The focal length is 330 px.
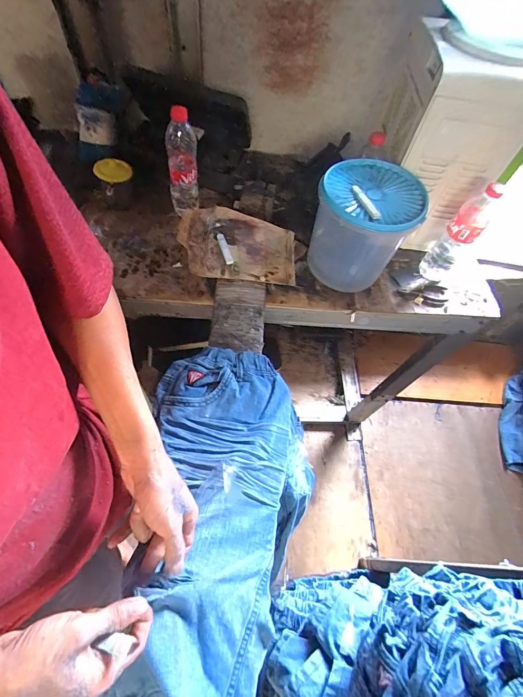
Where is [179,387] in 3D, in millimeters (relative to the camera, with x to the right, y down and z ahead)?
(-124, 59, 508)

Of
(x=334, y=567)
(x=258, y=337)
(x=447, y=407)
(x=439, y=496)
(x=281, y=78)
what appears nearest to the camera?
(x=258, y=337)

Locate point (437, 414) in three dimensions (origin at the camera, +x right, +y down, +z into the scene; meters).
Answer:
(0.814, 0.305, 1.543)

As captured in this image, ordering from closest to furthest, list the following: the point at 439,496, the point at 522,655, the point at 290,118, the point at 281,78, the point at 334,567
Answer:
1. the point at 522,655
2. the point at 281,78
3. the point at 290,118
4. the point at 334,567
5. the point at 439,496

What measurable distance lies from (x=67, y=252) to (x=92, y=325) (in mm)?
87

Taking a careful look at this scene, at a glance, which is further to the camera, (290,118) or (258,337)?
(290,118)

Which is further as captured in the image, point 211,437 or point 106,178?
point 106,178

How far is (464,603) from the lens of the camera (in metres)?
0.43

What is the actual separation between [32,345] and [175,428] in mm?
257

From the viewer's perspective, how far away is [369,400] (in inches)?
48.53

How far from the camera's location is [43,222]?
255 millimetres

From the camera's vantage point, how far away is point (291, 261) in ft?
2.25

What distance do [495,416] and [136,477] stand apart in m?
1.77

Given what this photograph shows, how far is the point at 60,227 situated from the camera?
0.27 m

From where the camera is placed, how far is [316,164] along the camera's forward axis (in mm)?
866

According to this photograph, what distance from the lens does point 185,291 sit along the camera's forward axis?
0.69 meters

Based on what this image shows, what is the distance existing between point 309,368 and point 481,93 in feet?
3.70

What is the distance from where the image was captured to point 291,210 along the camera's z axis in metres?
0.86

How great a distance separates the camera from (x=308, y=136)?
927 mm

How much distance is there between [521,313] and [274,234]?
1466mm

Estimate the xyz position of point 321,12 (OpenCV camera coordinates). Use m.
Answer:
(0.115, -0.648, 0.645)

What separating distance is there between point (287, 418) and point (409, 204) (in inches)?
17.21

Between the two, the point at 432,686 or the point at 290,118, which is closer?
the point at 432,686
